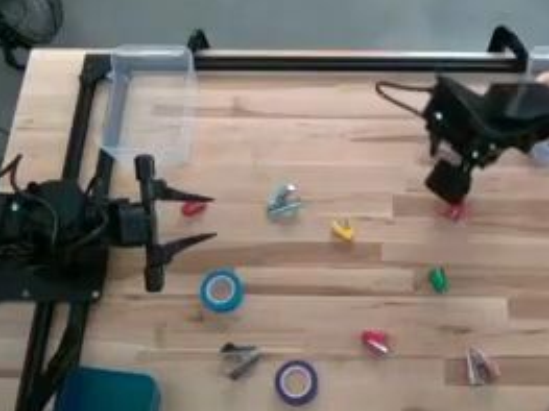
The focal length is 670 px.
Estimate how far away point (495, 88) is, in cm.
90.0
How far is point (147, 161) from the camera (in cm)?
86.8
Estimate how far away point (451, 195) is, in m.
0.985
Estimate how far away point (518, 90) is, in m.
0.851
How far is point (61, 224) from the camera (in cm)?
77.8
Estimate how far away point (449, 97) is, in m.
0.893
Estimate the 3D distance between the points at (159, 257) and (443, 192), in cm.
41.3
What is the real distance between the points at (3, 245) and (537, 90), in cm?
70.0
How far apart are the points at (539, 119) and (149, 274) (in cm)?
53.4
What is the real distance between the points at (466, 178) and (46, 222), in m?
0.581
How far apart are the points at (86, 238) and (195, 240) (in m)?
0.137
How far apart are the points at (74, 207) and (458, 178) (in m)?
0.530
